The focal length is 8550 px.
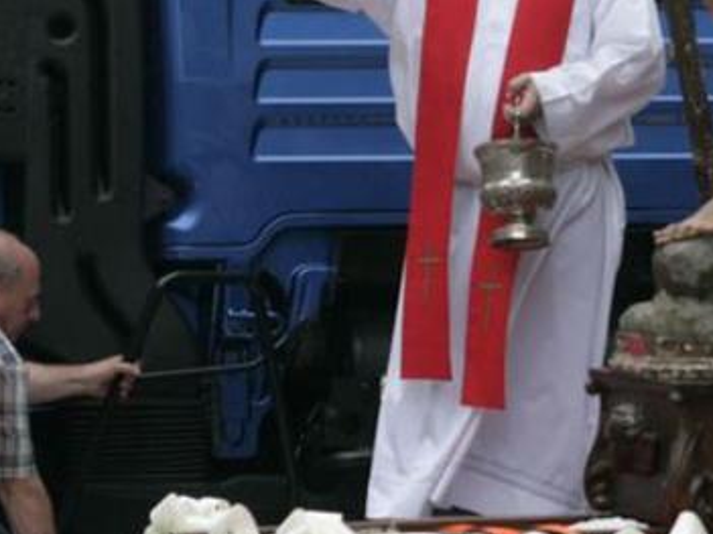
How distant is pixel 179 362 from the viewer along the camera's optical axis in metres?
19.8

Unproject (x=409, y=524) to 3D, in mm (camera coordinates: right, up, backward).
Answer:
(95, -464, -15381)

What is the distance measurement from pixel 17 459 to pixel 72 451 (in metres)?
2.02

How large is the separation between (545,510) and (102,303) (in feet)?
8.60

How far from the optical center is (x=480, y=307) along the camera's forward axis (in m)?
17.5

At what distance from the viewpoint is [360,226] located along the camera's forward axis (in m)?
19.9

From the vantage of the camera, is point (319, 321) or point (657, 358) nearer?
point (657, 358)

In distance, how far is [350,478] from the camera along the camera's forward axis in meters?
19.9

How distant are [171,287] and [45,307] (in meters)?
0.34

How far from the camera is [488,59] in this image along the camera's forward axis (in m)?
17.8

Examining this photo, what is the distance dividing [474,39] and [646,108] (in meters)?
2.16

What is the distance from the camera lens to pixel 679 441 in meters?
15.1

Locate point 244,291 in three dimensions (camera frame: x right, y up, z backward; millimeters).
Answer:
(-258, -56, -19782)

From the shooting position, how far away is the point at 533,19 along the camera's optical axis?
702 inches

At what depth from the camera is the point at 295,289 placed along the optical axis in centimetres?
1980

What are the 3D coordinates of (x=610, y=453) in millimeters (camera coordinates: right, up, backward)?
(470, -346, -15850)

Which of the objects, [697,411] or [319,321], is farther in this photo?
[319,321]

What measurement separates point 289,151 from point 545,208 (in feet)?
9.79

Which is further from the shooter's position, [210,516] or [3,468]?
[3,468]

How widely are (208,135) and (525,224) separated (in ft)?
10.5

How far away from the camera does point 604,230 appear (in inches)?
699
